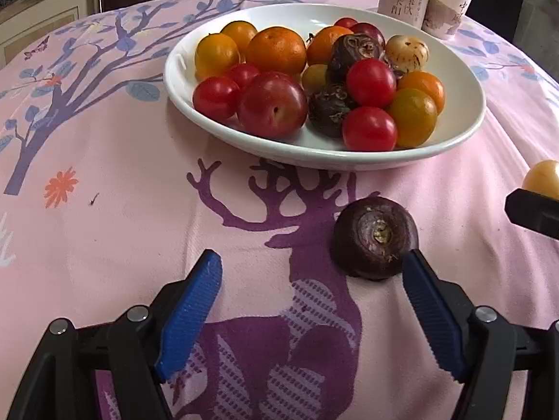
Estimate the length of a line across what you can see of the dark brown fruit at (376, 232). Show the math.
Actual size ≈ 3.9 cm
Endpoints: (362, 277), (388, 199)
Size in pixels = sqrt((388 - 362)^2 + (277 - 199)^2) = 82 px
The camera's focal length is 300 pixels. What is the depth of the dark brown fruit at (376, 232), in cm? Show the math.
Distance from the camera = focal length * actual size / size in pixels = 300 * 3.9 / 82 = 14.3 cm
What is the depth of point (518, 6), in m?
1.01
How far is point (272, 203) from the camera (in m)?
0.16
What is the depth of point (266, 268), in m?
0.14
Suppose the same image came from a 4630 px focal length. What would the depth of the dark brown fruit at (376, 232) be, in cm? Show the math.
Distance from the camera = focal length * actual size / size in pixels = 4630 * 3.9 / 82 = 220.2 cm
